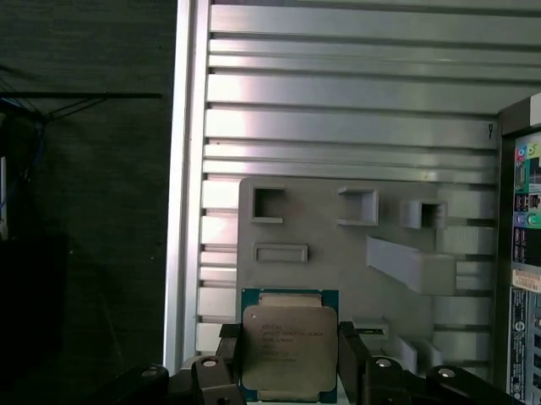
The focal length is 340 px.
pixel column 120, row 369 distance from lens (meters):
1.216
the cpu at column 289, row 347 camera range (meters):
0.150
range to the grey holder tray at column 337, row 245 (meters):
0.367
